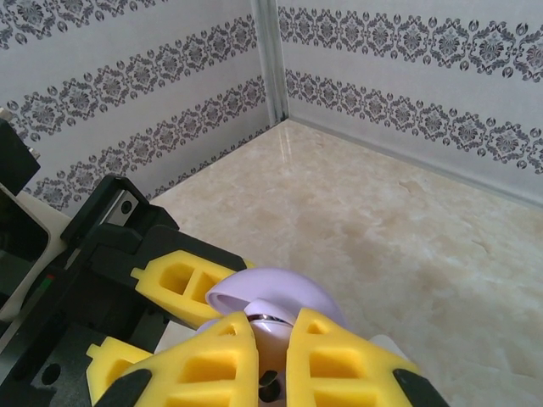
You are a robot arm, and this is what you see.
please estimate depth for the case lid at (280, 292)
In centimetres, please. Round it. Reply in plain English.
10 cm from the camera.
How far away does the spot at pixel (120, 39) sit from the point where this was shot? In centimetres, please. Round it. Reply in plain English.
Close to 57 cm.
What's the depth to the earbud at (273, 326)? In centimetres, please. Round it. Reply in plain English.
About 8 cm.
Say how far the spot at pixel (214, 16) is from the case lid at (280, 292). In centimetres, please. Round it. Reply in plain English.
I get 71 cm.
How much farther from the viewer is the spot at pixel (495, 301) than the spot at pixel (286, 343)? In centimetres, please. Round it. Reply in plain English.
Around 32 cm deeper.
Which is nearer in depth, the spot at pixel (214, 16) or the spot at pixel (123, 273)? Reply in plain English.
The spot at pixel (123, 273) is the nearer one.
